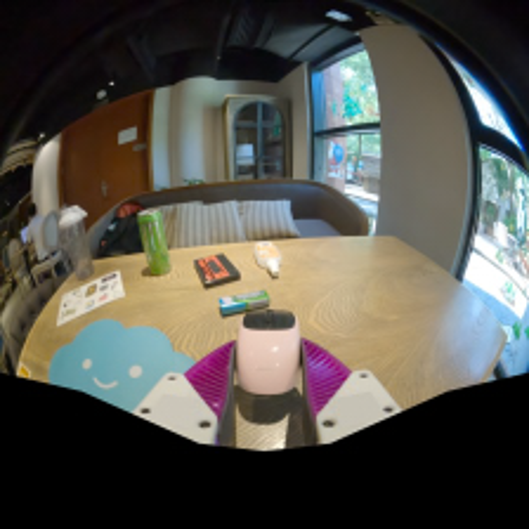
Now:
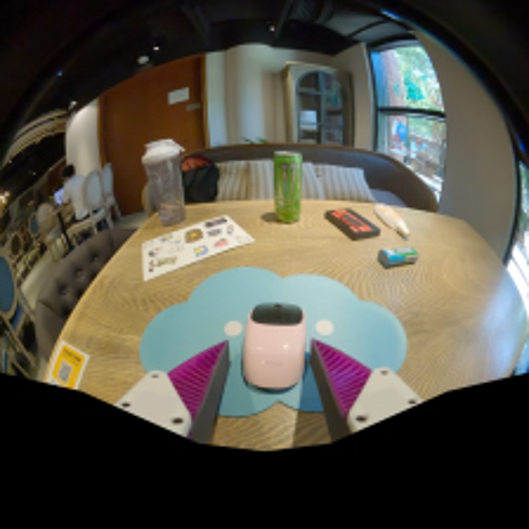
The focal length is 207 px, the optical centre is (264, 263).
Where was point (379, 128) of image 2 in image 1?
[315, 154]
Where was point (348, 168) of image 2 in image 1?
[273, 202]
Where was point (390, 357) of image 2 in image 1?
hidden
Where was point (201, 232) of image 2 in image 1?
[96, 287]
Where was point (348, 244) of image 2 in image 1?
[198, 293]
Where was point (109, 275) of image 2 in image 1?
[43, 319]
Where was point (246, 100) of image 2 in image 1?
[187, 138]
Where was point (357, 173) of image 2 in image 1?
[282, 205]
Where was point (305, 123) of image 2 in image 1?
[242, 159]
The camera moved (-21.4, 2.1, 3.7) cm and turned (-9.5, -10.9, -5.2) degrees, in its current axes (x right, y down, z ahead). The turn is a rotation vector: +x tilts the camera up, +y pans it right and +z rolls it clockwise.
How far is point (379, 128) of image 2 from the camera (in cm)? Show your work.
Match in image 1: (315, 154)
Lens distortion: too large to triangulate
Estimated depth: about 166.7 cm
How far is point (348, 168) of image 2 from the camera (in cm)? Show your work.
Match in image 1: (273, 202)
Lens distortion: too large to triangulate
Estimated depth: about 122.6 cm
